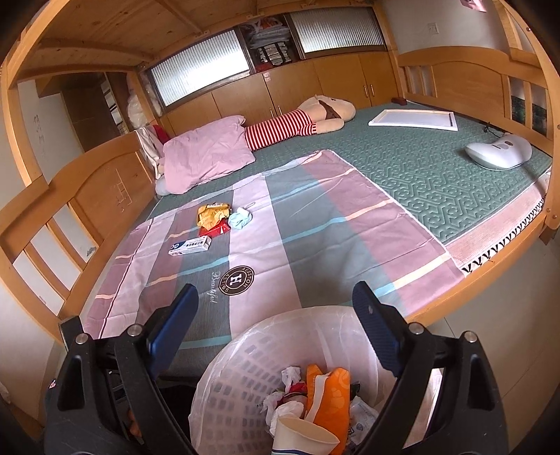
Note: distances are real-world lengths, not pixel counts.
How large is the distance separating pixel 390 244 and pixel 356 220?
105 mm

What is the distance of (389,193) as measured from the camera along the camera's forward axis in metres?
0.495

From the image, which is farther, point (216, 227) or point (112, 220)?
point (112, 220)

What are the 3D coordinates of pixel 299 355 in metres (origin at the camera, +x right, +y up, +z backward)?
(0.032, -0.191, -0.279)

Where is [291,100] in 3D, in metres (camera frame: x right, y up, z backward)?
(0.102, 0.925, -1.375)

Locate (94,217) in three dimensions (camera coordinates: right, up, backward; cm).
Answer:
(-75.8, 3.9, -65.4)

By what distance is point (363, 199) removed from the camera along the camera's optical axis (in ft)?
1.659

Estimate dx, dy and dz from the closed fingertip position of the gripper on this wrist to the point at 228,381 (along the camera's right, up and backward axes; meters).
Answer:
(-0.067, -0.172, -0.102)

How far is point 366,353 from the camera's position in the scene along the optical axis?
22.3cm

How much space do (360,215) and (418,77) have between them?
148.0 centimetres

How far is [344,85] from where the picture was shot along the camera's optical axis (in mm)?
1321

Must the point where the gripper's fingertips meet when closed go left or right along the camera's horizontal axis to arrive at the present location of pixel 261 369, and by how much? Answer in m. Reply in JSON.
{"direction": "left", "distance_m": 0.025}

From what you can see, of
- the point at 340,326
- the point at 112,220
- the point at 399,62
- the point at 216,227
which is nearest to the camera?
the point at 340,326

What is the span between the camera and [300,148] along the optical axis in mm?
984

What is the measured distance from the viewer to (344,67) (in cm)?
123.3

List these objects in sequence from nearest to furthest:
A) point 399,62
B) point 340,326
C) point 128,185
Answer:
point 340,326
point 128,185
point 399,62

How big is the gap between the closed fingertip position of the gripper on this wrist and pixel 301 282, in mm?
262

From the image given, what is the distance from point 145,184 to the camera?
1.083 metres

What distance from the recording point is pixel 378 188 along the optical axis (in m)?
0.525

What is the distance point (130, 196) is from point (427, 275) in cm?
122.5

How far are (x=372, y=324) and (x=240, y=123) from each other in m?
1.298

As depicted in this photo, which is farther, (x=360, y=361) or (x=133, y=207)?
(x=133, y=207)

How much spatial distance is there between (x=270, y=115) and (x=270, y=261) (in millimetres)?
1326

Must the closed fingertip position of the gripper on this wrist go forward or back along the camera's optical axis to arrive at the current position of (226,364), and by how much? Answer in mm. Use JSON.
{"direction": "forward", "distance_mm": 104}

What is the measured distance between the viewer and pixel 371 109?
4.240ft

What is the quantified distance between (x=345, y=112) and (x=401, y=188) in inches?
33.16
